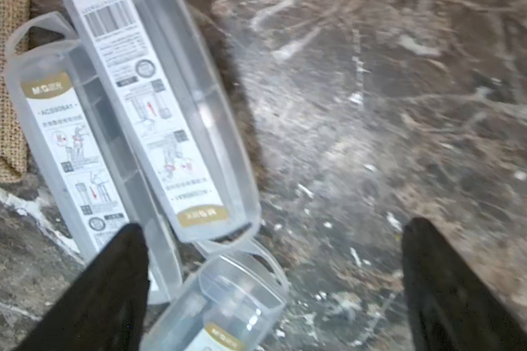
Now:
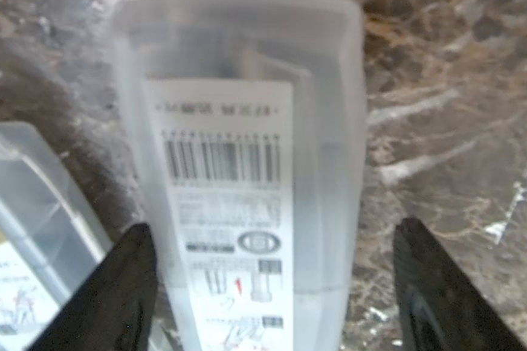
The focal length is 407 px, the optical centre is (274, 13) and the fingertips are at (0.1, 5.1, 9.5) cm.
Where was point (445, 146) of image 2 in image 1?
[303, 32]
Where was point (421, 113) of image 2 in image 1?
[283, 10]
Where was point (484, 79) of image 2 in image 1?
out of view
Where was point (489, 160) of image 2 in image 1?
[331, 40]
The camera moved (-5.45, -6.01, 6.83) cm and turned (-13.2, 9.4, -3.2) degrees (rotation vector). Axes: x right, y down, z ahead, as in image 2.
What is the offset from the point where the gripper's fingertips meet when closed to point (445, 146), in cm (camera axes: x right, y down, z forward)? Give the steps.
Same point in image 1: (303, 32)
Lens distortion: small
Without the rotation = (303, 32) rotated by (13.2, -9.4, 3.2) degrees = (237, -63)
Shift in y = -63 - 146 = -209 px
Pixels from centre = -63 - 13 = -76 px
Depth = (focal length * move down - pixels from centre * move ahead) / shift = (407 * (-6.01) - (-76) * 6.83) / (-209) = (-2446.07 - (-519.08)) / (-209) = -1926.99 / (-209) = 9.2 cm
Right of the camera ≈ 3.9 cm
Down from the camera ≈ 2.8 cm
From the fingertips = (right, down, depth) - fingertips = (3.9, 2.8, 9.2) - (0.1, 5.1, 9.5) = (3.8, -2.3, -0.3) cm
Is that point where the fingertips would close? no
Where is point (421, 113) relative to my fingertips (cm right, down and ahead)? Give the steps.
Same point in image 1: (283, 10)
Lens distortion: small
Without the rotation = (283, 10) rotated by (13.2, -9.4, 3.2) degrees = (218, -88)
Shift in x = 218 - 421 = -203 px
Pixels from centre = 218 - 274 = -56 px
Depth = (focal length * move right - pixels from centre * move ahead) / shift = (407 * (-5.45) - (-56) * 6.83) / (-203) = (-2218.15 - (-382.48)) / (-203) = -1835.67 / (-203) = 9.0 cm
Right of the camera = (x - centre x) * depth / focal length = (421 - 274) * 9.0 / 407 = 3.3 cm
Down from the camera = (y - centre y) * depth / focal length = (113 - 13) * 9.0 / 407 = 2.2 cm
From the fingertips = (right, down, depth) - fingertips = (3.3, 2.2, 9.0) - (0.1, 5.1, 9.5) = (3.2, -2.9, -0.5) cm
Is that point where the fingertips would close? no
